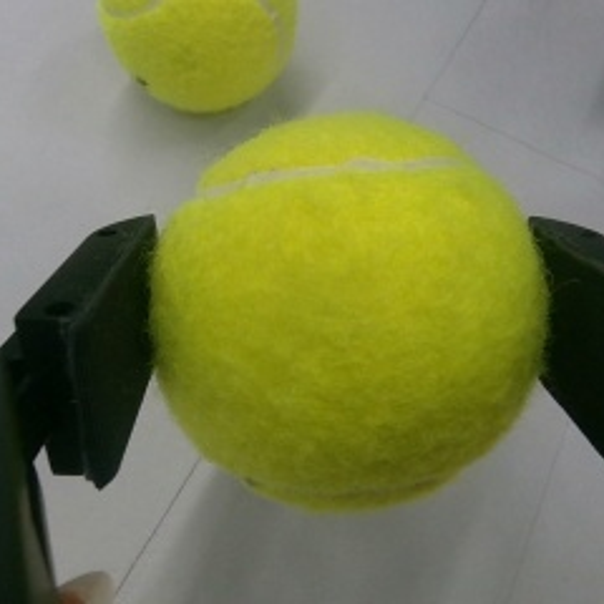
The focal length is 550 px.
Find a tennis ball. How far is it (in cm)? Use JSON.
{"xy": [351, 298], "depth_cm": 7.7}
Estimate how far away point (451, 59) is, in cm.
23.4
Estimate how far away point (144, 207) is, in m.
0.191
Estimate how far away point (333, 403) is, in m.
0.079
